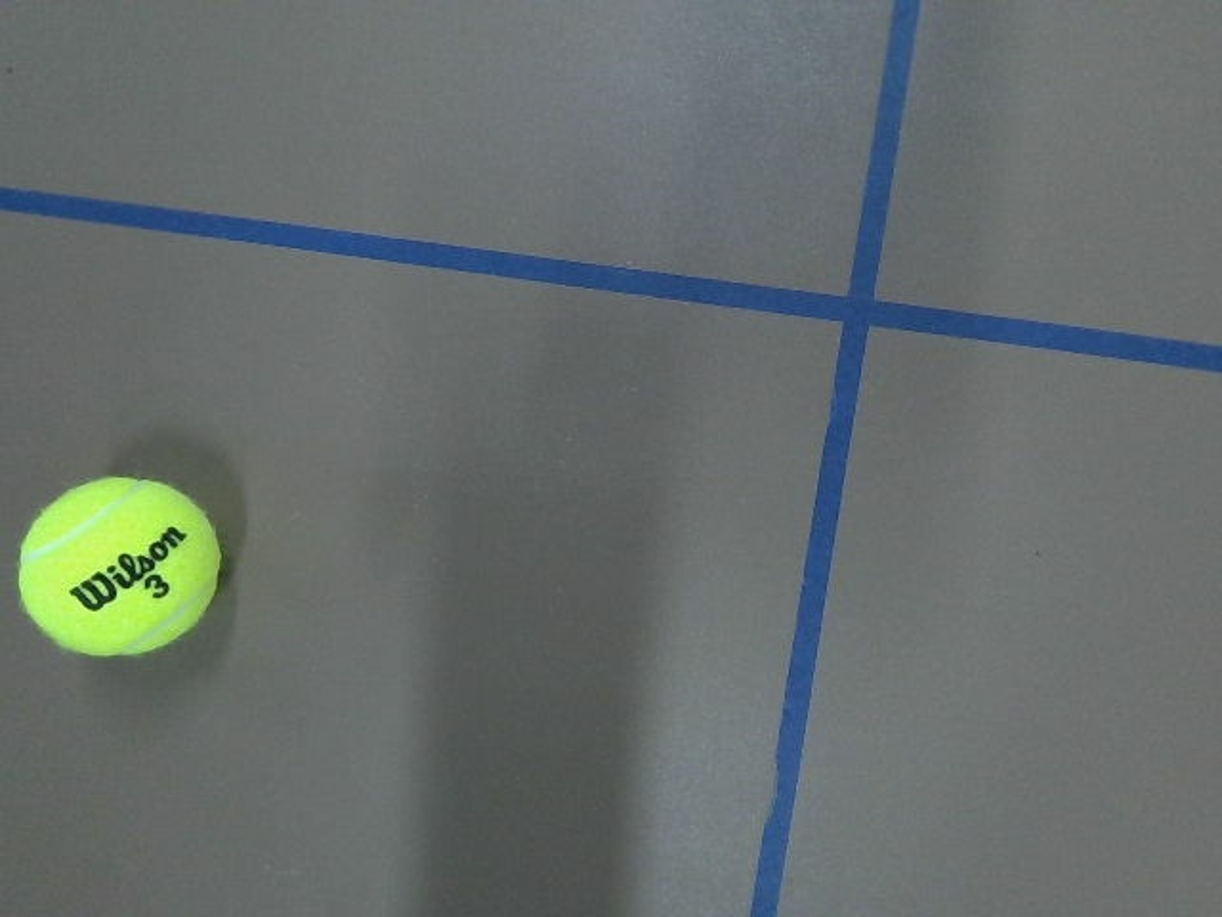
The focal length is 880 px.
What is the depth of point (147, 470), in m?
0.380
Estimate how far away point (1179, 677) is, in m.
0.336
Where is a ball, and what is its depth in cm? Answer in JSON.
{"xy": [121, 558], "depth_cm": 31.7}
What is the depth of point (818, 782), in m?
0.349
